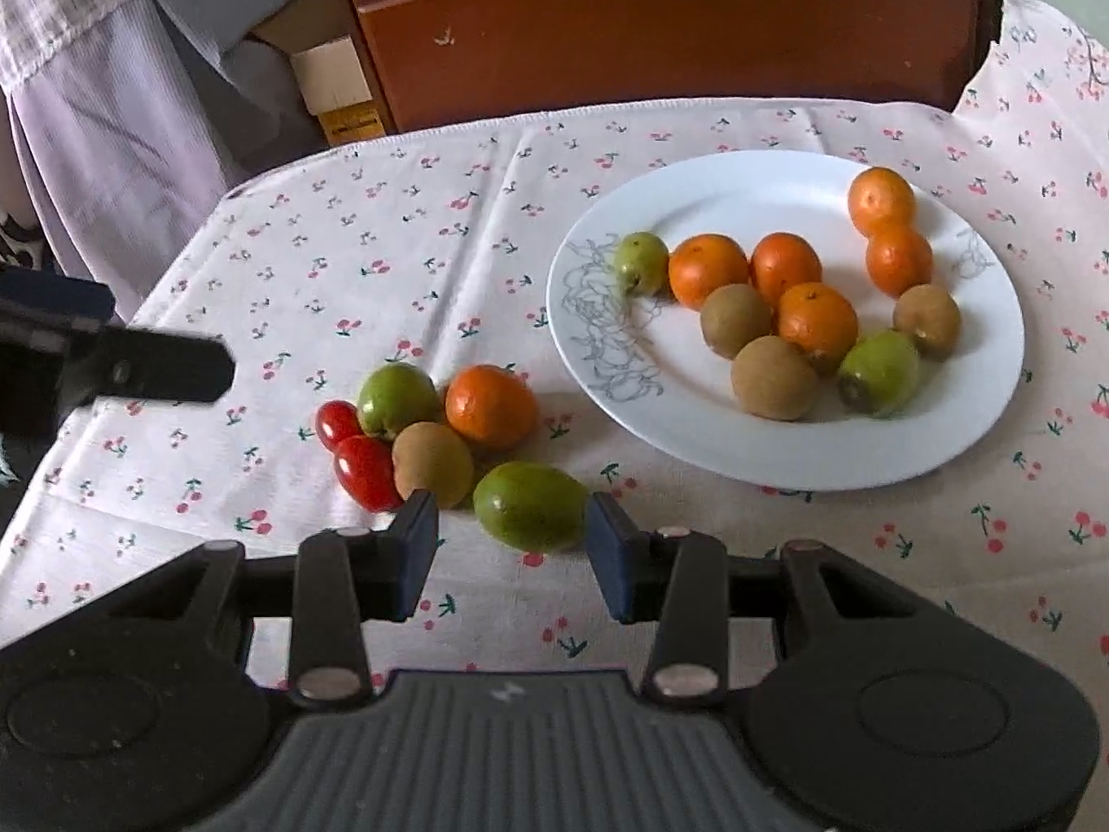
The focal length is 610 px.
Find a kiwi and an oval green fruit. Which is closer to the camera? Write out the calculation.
Kiwi: pixel (430, 461), depth: about 19.8 cm
Oval green fruit: pixel (532, 505), depth: about 16.9 cm
Comparison: 16.9 < 19.8
Answer: oval green fruit
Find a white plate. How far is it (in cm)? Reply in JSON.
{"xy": [717, 192], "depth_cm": 28.6}
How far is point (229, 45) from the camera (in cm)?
50.2
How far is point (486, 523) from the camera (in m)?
0.174
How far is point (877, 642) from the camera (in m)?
0.056
